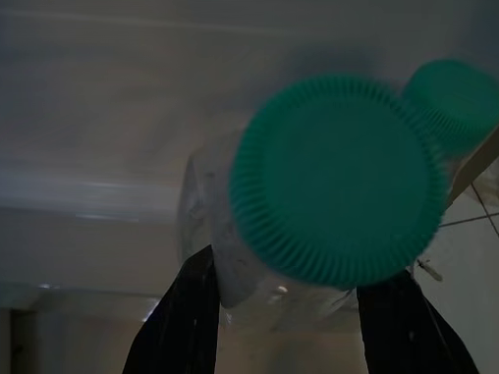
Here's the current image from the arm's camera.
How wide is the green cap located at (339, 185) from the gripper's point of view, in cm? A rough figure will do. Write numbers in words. Four centimetres.
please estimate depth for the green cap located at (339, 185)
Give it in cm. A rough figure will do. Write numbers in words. Six centimetres.
